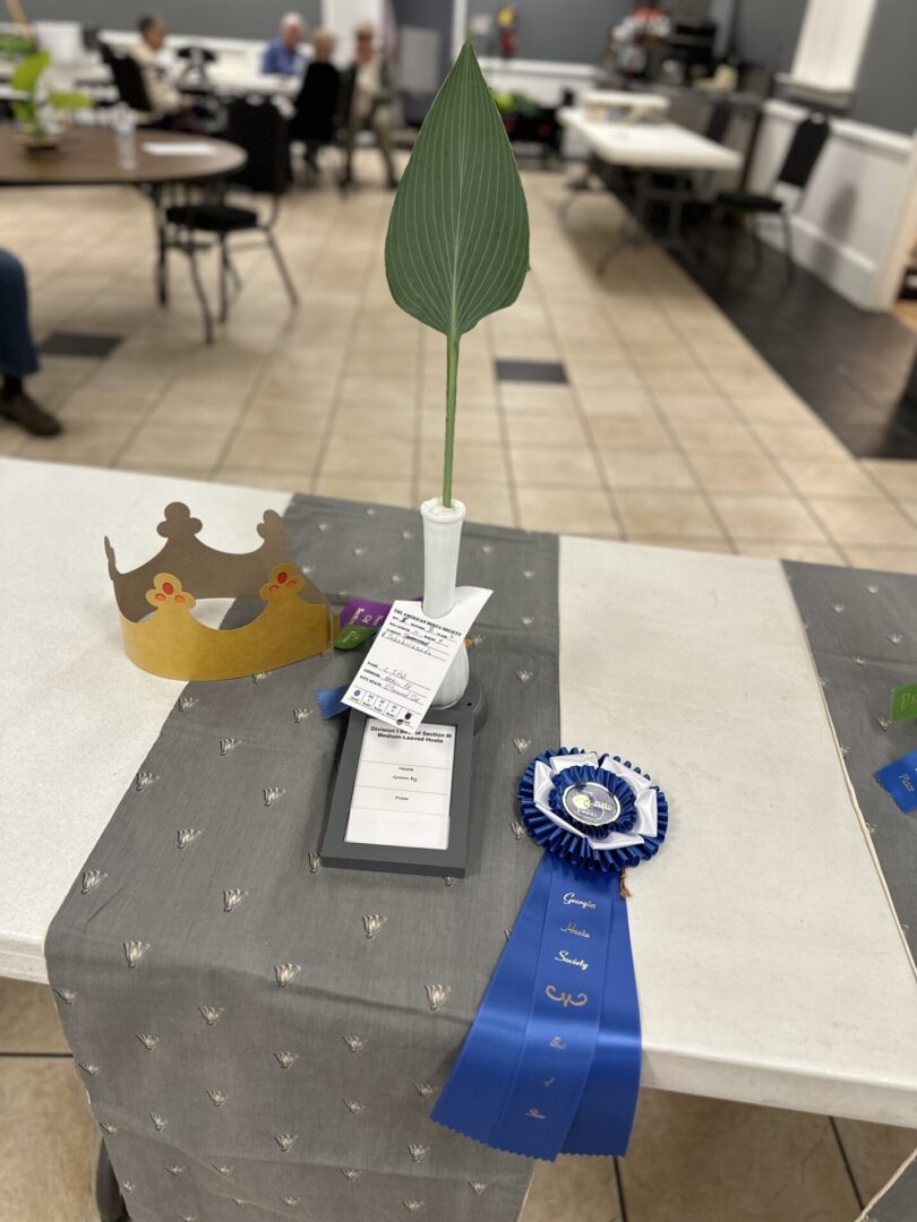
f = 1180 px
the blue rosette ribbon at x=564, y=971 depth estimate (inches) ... 34.6
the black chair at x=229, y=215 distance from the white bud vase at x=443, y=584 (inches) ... 111.2
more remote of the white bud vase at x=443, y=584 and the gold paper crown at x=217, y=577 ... gold paper crown
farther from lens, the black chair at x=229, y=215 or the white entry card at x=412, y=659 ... black chair
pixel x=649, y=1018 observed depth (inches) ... 33.8
